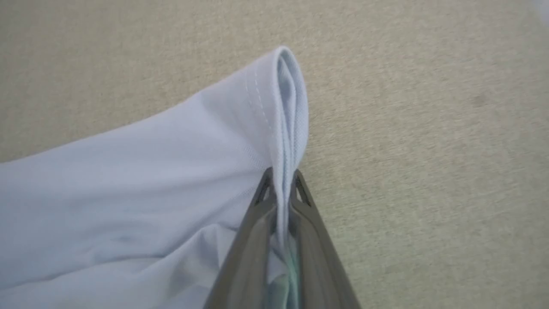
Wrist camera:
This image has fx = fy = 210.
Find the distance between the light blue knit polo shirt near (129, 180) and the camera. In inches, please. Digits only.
5.4
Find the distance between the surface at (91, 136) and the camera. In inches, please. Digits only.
5.8
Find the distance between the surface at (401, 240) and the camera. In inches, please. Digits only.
5.1
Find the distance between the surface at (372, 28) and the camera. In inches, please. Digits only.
6.3
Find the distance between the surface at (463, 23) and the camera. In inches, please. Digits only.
6.3
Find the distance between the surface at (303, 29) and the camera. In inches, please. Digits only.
6.4
